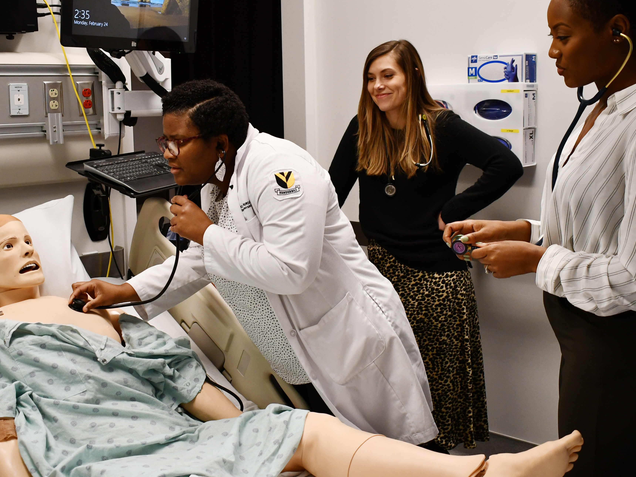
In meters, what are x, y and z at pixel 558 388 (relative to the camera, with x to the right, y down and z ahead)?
(0.78, 0.48, 2.40)

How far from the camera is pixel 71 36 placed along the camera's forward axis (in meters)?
2.26

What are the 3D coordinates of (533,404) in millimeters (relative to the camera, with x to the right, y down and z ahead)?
(879, 675, 3037)

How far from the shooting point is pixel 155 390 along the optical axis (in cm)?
202

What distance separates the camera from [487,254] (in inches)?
61.4

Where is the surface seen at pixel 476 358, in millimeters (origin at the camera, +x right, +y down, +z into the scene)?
(595, 448, 2787)

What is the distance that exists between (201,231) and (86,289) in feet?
1.60

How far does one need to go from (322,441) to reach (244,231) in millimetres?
561

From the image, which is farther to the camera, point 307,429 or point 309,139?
point 309,139

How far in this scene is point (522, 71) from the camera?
2.78 meters

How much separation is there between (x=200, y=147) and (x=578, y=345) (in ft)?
3.31

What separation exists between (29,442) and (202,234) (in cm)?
63

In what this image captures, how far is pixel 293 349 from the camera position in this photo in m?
1.96

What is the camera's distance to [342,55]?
11.2ft

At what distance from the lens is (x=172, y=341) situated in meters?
2.13

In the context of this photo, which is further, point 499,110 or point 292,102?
point 292,102

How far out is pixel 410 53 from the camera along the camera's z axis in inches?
107

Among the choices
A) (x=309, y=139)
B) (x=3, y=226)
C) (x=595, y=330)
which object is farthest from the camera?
(x=309, y=139)

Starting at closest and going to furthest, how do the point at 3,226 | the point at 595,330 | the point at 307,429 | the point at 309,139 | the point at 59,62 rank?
the point at 595,330, the point at 307,429, the point at 3,226, the point at 59,62, the point at 309,139

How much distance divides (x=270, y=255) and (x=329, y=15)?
6.57 feet

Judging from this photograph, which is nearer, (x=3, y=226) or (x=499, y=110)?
(x=3, y=226)

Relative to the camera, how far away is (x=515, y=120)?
2.78 m

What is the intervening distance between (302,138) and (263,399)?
1704 millimetres
